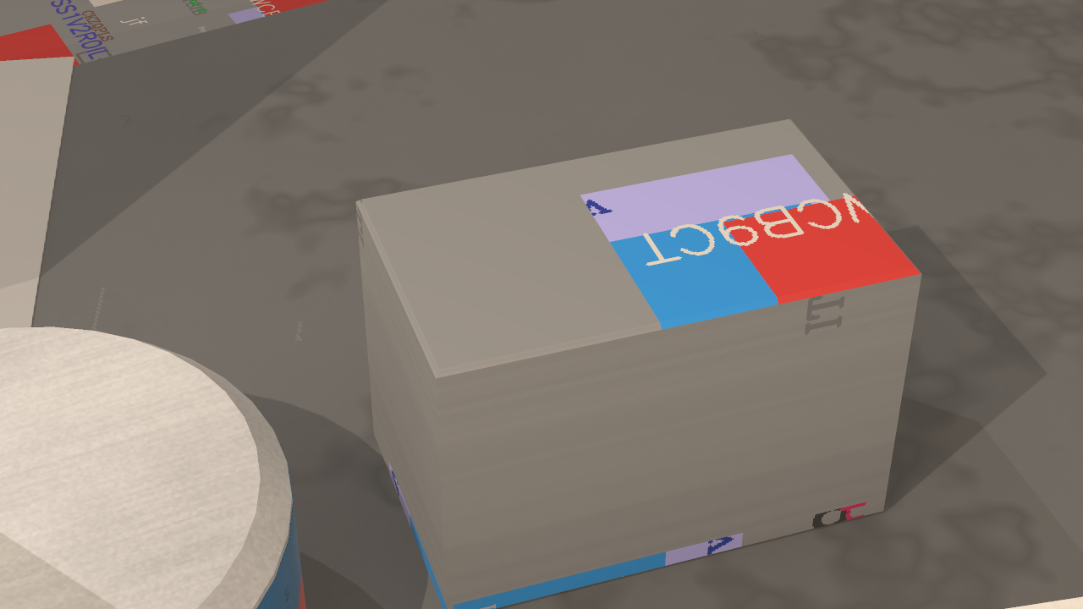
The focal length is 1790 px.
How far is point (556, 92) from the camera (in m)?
0.398
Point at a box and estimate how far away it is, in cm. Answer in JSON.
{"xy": [631, 359], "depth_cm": 25.4}
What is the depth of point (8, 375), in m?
0.266
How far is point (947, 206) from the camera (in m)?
0.363
